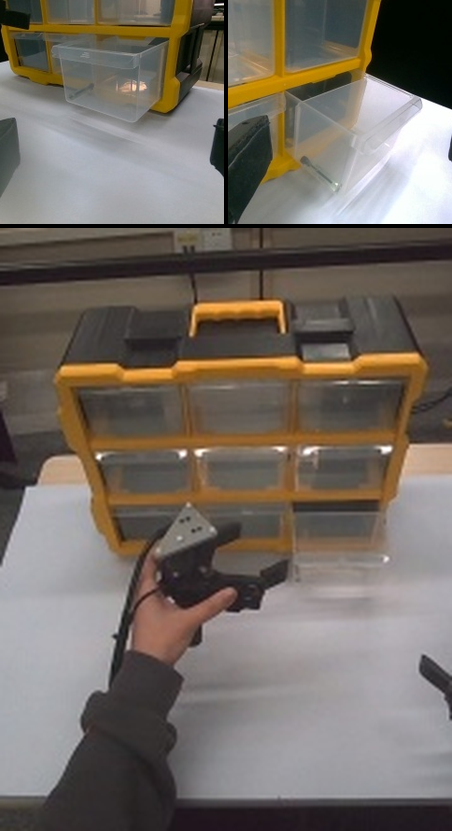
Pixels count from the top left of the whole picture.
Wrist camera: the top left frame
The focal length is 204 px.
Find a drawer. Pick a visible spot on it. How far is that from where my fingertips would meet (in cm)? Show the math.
Where the fingertips would meet: pixel (112, 123), depth ≈ 11.2 cm
Drawer: pixel (113, 79), depth ≈ 23.0 cm
Ahead = object depth − fingertip depth = 23.0 − 11.2 = 11.8 cm
Right of the fingertips ≈ 1.1 cm
Down from the fingertips ≈ -4.3 cm
Straight-line distance = √(ahead² + right² + down²) = √(11.8² + 1.1² + (-4.3)²) = 12.6 cm
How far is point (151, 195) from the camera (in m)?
0.174
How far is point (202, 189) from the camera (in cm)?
17.7
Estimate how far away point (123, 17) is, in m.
0.291
